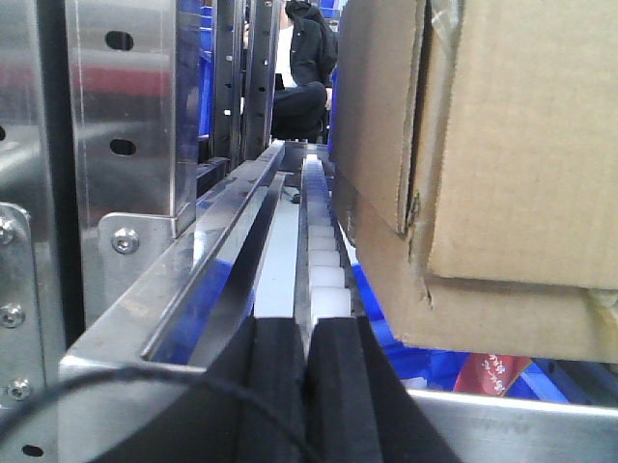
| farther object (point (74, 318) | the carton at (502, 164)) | Point (74, 318). |
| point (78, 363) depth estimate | 0.14 m. |
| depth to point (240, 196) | 0.40 m. |
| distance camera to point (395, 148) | 0.23 m. |
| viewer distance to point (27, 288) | 0.27 m. |
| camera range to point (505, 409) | 0.17 m. |
